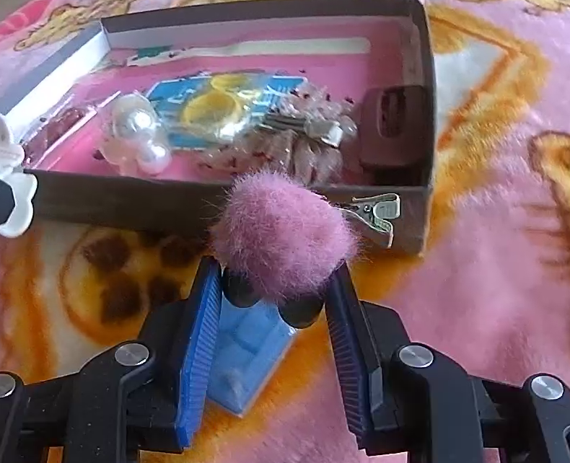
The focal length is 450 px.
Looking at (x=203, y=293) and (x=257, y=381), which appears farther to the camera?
(x=257, y=381)

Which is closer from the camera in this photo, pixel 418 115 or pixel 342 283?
pixel 342 283

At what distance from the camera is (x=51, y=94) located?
330 millimetres

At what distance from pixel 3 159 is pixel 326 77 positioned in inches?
8.69

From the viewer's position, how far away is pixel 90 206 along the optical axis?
21.4 cm

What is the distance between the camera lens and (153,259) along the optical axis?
20.9 centimetres

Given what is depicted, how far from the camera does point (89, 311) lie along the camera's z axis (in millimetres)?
195

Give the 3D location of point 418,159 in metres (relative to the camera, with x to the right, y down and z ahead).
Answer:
(0.059, -0.030, 0.187)

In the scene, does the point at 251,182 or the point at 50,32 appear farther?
the point at 50,32

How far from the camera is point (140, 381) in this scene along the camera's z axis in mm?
78

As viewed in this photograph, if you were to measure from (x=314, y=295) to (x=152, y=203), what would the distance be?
0.363 ft

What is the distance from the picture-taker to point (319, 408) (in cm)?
15.6

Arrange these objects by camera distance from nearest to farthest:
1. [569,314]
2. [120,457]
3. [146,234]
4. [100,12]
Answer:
[120,457]
[569,314]
[146,234]
[100,12]

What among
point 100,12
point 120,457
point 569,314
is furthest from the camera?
point 100,12

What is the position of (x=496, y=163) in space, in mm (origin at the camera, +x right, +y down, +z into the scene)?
(112, -33, 215)

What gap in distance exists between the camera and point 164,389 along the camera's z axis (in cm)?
7.8

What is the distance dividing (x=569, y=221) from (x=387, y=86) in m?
0.16

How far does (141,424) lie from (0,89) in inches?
18.39

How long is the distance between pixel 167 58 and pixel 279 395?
30.7 centimetres

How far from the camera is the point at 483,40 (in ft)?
1.02

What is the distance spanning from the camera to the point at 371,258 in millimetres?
193

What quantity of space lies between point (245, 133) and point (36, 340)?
155 mm

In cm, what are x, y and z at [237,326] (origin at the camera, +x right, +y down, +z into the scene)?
(-1.7, 3.4, 15.7)
